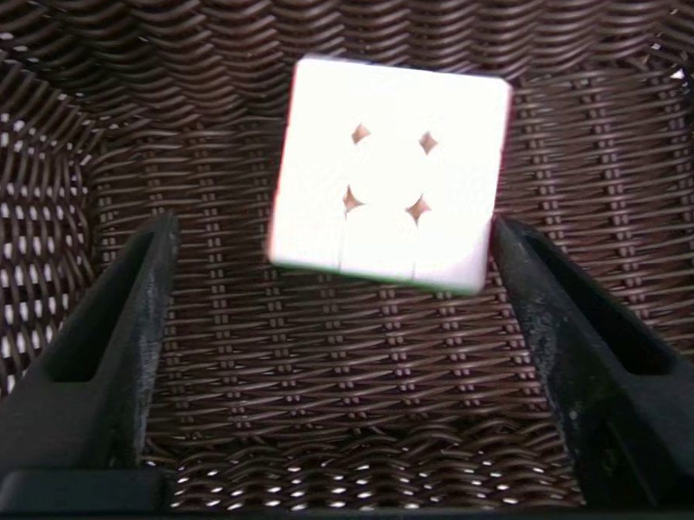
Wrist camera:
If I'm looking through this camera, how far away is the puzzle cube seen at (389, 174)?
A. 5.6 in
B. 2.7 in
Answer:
A
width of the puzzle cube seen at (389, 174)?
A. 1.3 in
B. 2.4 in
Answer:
B
